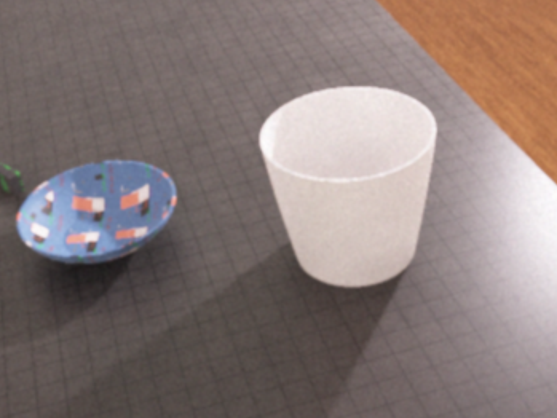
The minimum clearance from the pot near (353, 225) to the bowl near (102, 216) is 4.7 in.
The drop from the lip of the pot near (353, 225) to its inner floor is 5.3 in.
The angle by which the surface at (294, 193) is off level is 82 deg.
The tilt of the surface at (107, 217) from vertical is 90 deg.
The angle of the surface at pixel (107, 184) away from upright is 49 deg.
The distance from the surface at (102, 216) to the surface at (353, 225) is 12.7 in.
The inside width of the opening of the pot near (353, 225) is 6.2 in.
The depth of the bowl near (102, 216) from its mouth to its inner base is 1.4 in.
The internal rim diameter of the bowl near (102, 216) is 6.5 in.
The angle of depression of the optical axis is 36 deg.
